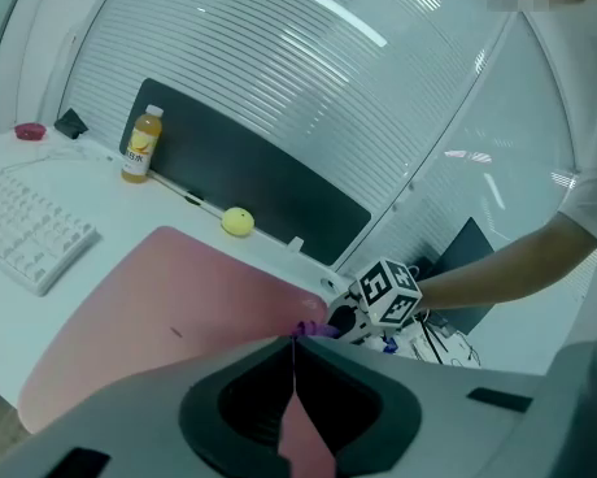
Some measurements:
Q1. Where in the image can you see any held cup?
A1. Not in view.

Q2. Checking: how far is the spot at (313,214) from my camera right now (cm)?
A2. 59.7 centimetres.

